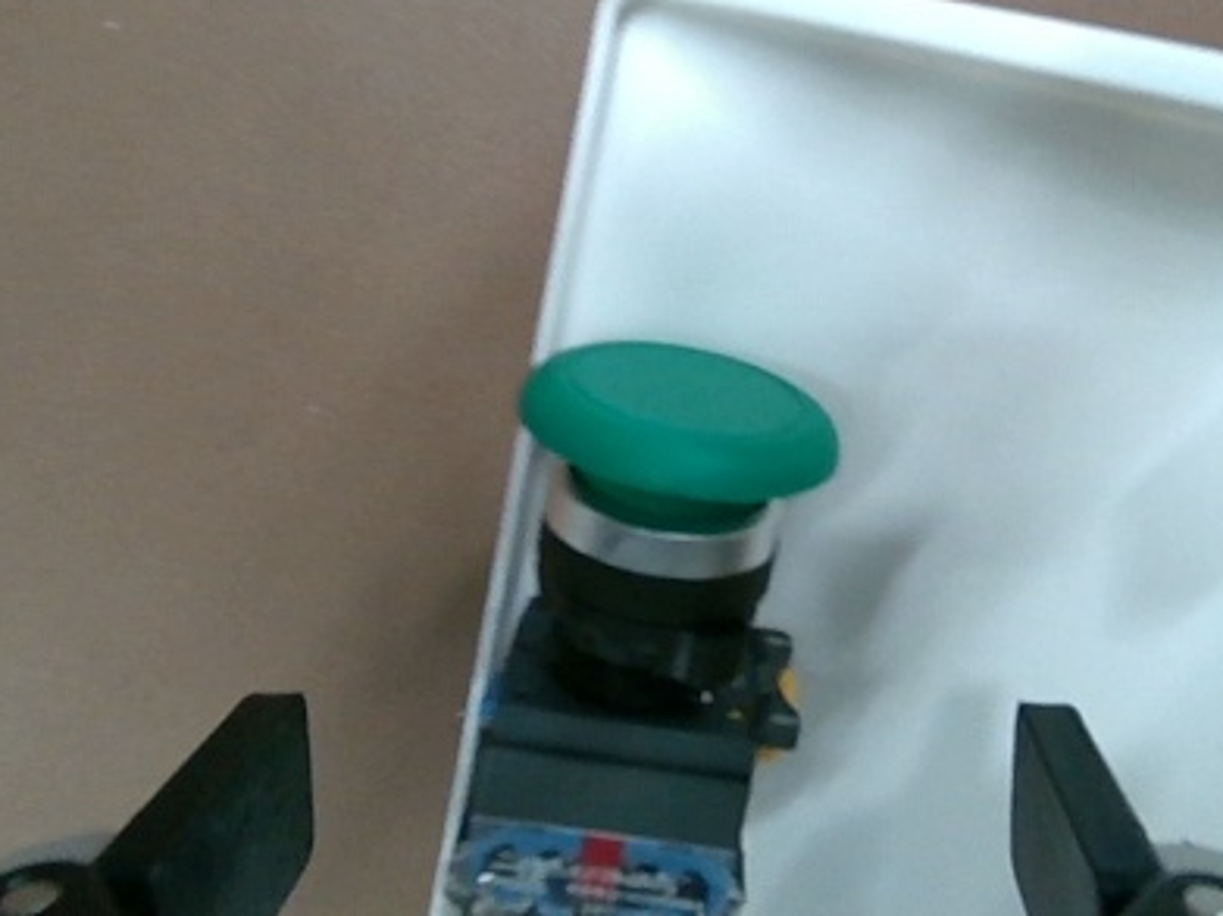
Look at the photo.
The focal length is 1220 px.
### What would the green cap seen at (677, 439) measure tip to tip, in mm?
40 millimeters

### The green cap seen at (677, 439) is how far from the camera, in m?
0.149 meters

